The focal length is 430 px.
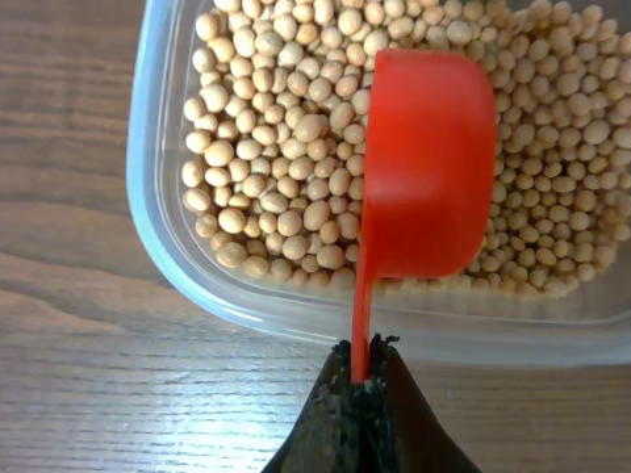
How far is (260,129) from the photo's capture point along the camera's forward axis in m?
0.12

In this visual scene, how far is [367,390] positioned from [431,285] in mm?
68

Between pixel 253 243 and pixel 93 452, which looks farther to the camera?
pixel 93 452

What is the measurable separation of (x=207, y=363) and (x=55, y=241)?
0.08 metres

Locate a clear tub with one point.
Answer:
(161,237)

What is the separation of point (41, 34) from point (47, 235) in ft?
0.28

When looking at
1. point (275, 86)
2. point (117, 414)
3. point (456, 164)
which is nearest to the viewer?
point (456, 164)

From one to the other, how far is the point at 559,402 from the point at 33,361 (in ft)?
0.73

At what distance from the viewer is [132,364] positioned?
18.6cm

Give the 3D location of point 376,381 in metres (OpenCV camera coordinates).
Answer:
(0.011, 0.026, 0.077)

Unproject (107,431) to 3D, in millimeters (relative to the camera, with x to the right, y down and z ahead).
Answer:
(-87, 82, 187)

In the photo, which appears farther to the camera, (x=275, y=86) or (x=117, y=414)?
(x=117, y=414)

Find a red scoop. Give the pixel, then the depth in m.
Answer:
(429, 166), 0.094 m

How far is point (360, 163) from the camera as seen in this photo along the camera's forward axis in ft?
0.40

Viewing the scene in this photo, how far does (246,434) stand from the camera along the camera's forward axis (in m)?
0.18

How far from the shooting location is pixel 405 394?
7.1cm

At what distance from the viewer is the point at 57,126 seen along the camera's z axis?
0.19 meters

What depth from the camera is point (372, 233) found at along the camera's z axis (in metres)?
0.10

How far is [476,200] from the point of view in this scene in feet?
0.32
